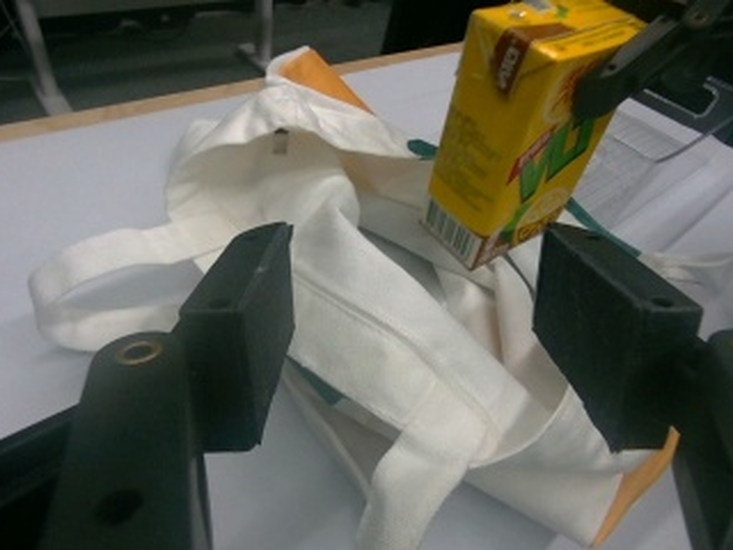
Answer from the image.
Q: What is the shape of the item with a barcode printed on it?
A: A rectangular box
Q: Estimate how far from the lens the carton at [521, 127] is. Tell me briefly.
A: The carton at [521, 127] appears at a camera distance of 0.180m.
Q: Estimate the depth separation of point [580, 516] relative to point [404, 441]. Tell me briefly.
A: Taking point [404, 441] as the reference, point [580, 516] is farther away by 0.051m.
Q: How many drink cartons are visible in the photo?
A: There is one drink carton.
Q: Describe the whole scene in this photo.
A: A crumpled white cloth bag with orange and green details lies on a white surface, with its opening and handles visible. A yellow drink carton is held above it by a dark gripper at the upper right, while two more dark gripper jaws reach in from the bottom corners.
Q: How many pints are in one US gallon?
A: There are eight pints in one US gallon.
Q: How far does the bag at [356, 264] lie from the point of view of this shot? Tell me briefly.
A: The depth of the bag at [356, 264] is 0.198m.
